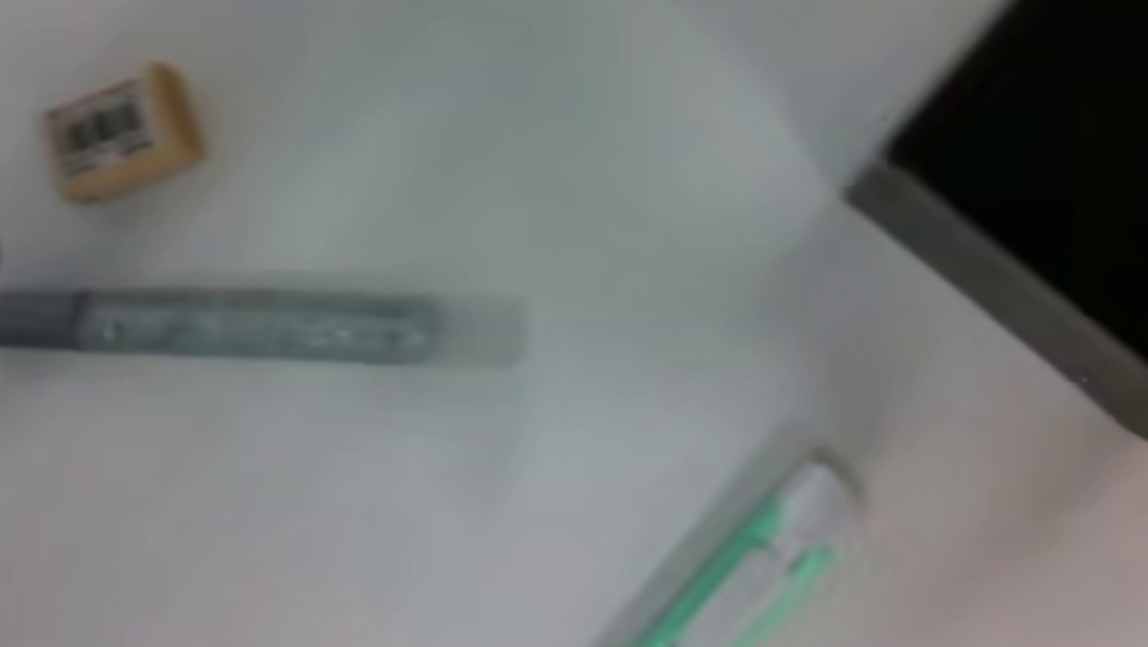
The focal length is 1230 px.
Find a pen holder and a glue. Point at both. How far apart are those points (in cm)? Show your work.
Pen holder: pixel (1047, 239), depth ~ 14.7 cm
Glue: pixel (231, 327), depth ~ 26.8 cm
Difference across the image ~ 12.5 cm
Depth difference = 26.8 - 14.7 = 12.1 cm
Total distance = sqrt(difference across the image**2 + depth difference**2) = sqrt(12.5**2 + 12.1**2) = 17.4 cm
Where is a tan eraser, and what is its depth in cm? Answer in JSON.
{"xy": [125, 131], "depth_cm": 27.5}
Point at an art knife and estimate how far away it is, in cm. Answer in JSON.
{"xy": [741, 596], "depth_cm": 24.6}
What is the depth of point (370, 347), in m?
0.262
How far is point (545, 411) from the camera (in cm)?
26.5
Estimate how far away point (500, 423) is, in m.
0.267
